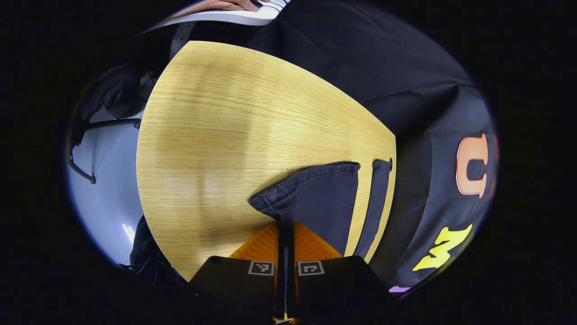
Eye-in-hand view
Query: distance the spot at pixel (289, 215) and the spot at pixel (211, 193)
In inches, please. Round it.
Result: 3 inches
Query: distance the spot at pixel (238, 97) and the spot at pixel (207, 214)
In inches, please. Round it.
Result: 5 inches
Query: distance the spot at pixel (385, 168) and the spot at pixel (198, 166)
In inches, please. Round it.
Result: 18 inches
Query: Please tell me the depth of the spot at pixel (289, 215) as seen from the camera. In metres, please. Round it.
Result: 0.15 metres
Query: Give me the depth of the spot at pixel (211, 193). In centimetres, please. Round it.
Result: 11 centimetres
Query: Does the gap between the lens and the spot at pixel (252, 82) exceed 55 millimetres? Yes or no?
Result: yes
